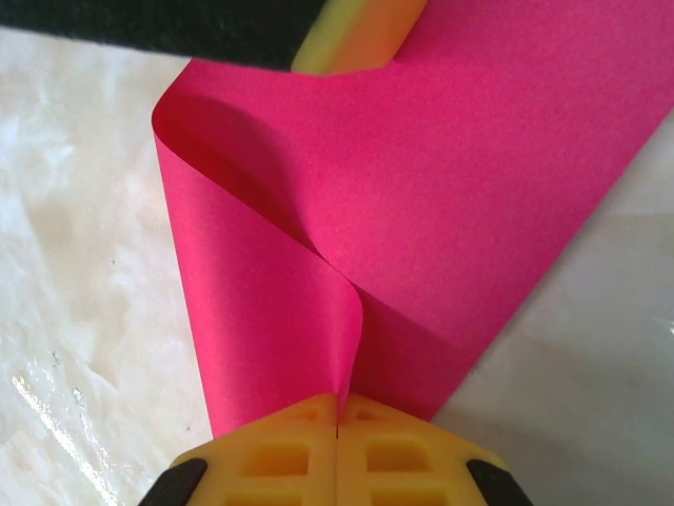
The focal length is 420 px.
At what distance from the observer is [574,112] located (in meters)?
0.07

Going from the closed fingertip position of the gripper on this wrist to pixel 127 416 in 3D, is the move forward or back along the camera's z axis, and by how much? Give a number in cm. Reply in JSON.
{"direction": "forward", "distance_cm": 3.3}

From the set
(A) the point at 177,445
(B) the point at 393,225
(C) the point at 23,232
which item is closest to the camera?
(B) the point at 393,225

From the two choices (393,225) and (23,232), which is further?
(23,232)

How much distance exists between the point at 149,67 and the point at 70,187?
0.159ft

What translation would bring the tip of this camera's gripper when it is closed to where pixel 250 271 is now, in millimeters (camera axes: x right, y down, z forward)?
(-22, -32, 6)

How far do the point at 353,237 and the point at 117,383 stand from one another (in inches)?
3.62

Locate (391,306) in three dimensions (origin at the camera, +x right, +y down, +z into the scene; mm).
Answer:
(11, 10, 86)

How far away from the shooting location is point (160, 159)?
11.1 cm

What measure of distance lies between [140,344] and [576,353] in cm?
11.2

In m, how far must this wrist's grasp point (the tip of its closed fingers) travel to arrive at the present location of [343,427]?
0.02

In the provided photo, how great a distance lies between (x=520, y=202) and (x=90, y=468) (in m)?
0.15

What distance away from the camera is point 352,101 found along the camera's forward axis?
0.09 meters

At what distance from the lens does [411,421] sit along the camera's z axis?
2.99 inches

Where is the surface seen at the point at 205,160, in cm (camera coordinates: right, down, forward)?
(-3.4, -2.5, 10.6)

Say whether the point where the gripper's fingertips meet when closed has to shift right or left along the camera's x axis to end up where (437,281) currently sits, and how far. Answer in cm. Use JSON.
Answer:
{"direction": "right", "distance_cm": 1.9}

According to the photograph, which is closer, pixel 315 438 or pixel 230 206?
pixel 315 438

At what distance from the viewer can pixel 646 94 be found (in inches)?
2.56

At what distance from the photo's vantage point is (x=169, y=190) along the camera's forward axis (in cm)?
11.1

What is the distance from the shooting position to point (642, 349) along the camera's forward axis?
0.225 feet

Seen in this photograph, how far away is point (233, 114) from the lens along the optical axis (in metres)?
0.10

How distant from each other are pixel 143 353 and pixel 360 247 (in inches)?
3.02

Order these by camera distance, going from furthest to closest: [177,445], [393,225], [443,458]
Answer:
[177,445] → [393,225] → [443,458]

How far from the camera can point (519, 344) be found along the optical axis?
0.08 meters

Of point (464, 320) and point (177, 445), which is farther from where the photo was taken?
point (177, 445)

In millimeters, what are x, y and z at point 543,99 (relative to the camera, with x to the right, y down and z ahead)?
(36, -27, 71)

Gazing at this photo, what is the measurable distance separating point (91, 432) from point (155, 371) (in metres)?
0.04
